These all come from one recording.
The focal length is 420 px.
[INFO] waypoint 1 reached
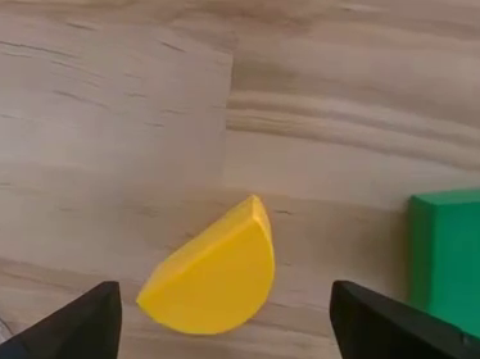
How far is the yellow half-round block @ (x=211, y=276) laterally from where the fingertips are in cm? Left: 0.6 cm
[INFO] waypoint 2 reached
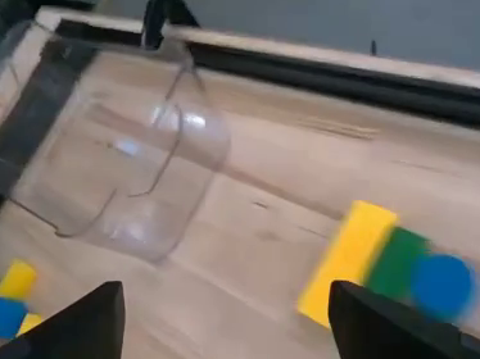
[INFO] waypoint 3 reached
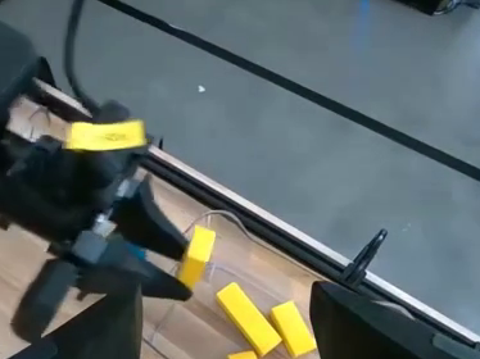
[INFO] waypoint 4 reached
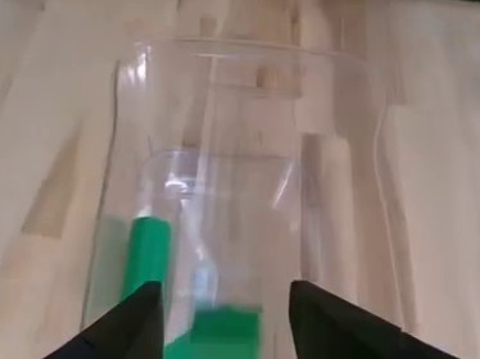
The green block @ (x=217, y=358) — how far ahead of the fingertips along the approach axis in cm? Approximately 13.9 cm
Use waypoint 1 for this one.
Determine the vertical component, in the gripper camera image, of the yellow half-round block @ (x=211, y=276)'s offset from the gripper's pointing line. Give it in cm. Up: 0.7 cm
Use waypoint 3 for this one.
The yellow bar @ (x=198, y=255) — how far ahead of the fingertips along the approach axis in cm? Approximately 20.0 cm
